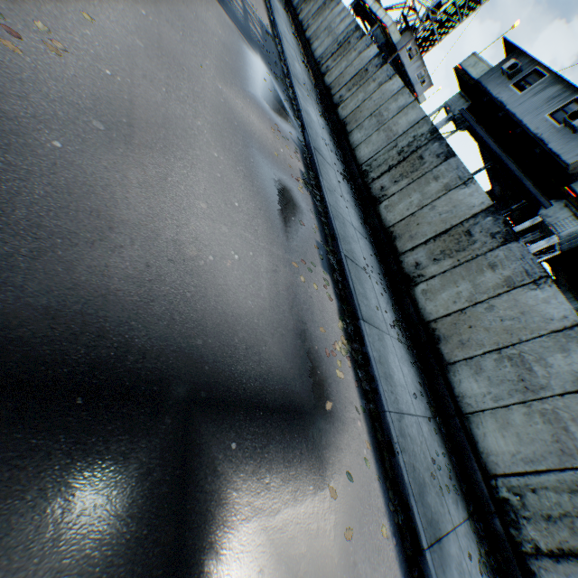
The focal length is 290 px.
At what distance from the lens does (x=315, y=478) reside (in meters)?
3.38

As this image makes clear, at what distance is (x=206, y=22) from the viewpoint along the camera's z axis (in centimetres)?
777

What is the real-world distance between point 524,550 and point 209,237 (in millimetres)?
8030

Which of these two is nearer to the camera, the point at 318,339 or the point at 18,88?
the point at 18,88

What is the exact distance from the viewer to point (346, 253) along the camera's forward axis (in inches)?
290

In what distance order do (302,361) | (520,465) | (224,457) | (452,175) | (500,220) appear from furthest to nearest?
(452,175)
(500,220)
(520,465)
(302,361)
(224,457)

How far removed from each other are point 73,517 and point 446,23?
51.7m

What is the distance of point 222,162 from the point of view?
199 inches

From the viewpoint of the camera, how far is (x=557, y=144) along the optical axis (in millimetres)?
10695

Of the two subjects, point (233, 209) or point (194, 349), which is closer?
point (194, 349)

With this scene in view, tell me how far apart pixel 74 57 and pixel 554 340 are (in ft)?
31.3

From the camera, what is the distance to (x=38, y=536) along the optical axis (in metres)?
1.61

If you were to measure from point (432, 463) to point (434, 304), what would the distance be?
4.10 meters

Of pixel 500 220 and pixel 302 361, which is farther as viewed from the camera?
pixel 500 220

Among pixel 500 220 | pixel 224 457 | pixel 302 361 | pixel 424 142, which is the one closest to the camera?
pixel 224 457

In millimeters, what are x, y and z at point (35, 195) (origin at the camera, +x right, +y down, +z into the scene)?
(-2114, -780, 2412)

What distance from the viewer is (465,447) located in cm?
654

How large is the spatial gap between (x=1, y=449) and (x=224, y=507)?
1643 mm

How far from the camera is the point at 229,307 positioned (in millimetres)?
3570

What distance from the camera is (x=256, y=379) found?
3.37m

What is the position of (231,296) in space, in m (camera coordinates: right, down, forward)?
(-0.73, 0.10, 3.68)

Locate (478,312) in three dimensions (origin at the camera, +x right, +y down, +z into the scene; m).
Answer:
(4.81, 0.61, 7.34)

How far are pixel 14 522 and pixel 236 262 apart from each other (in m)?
3.08
